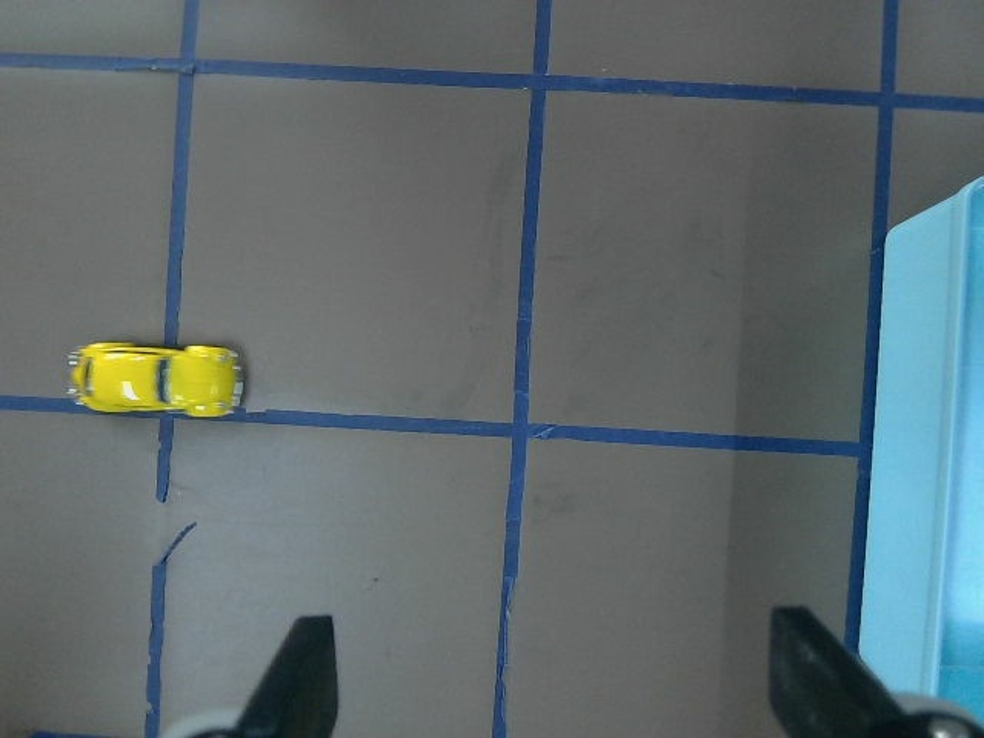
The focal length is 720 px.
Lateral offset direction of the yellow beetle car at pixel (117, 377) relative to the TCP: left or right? Left.
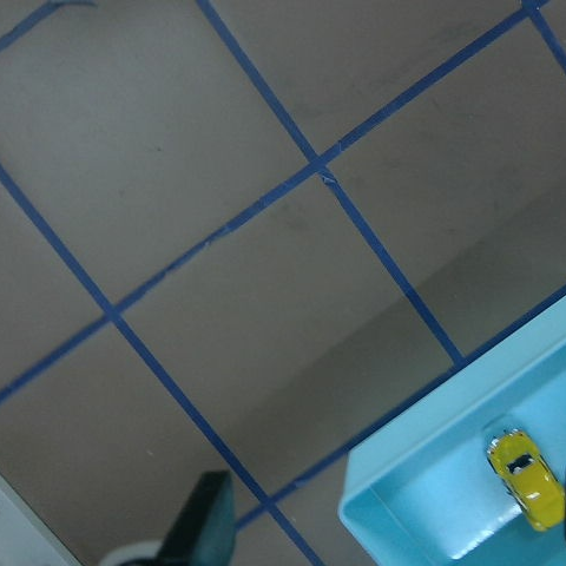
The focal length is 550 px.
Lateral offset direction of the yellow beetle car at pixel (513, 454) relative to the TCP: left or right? Right.
